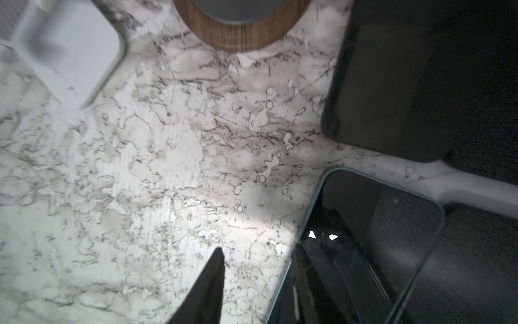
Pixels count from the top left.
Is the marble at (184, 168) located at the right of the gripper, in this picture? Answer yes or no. no
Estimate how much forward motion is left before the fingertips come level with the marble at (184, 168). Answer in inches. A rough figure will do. Something like 2in.
